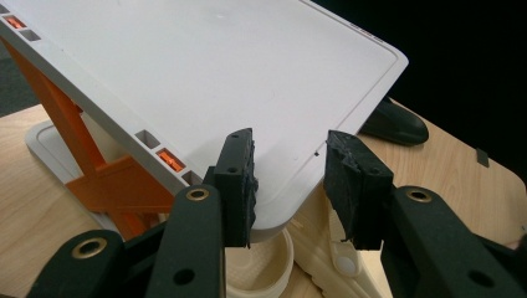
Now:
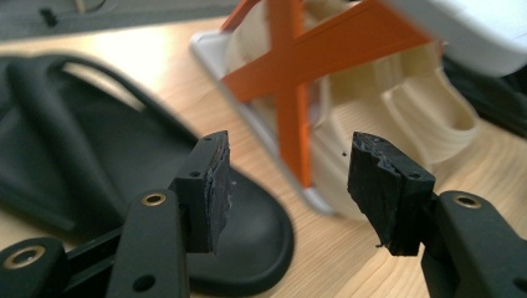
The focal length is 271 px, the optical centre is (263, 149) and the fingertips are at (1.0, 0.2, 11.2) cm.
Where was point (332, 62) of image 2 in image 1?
[135, 203]
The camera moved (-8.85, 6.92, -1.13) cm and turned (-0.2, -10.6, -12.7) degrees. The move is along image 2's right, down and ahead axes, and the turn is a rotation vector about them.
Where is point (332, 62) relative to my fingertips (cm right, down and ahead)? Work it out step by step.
Same point in image 1: (135, 203)
Lens distortion: small
With the camera's turn undone = (135, 203) rotated by (0.2, 10.6, 12.7) degrees = (184, 176)
Disparity in x = 184 - 332 = -148 px
Pixels from centre = 184 - 263 = -79 px
Depth = (focal length × move right - pixels from centre × move ahead) / disparity = (271 × (-8.85) - (-79) × (-1.13)) / (-148) = (-2398.35 - 89.27) / (-148) = -2487.62 / (-148) = 16.8 cm
Right of the camera = (x - centre x) × depth / focal length = (332 - 263) × 16.8 / 271 = 4.3 cm
Down from the camera = (y - centre y) × depth / focal length = (62 - 149) × 16.8 / 271 = -5.4 cm
From the fingertips = (right, down, depth) - fingertips = (4.3, -5.4, 16.8) - (1.0, 0.2, 11.2) = (3.3, -5.6, 5.6) cm
Is that point where the fingertips would close? no
